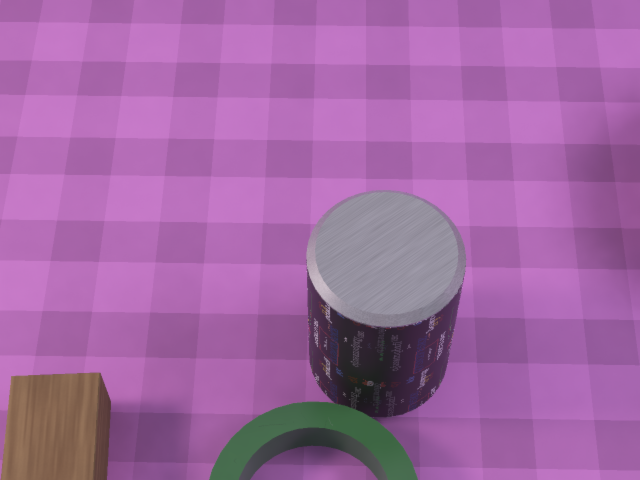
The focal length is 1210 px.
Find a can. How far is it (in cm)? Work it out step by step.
Location: (383, 300)
Opposite edges: (308, 304), (458, 304)
Size in pixels = 458 - 308 = 150 px
Real size ~ 7.0 cm
Depth = focal length * real size / size in pixels = 1210 * 7.0 / 150 = 56.5 cm
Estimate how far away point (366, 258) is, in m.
0.554
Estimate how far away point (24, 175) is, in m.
0.713
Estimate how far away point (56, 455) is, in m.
0.582
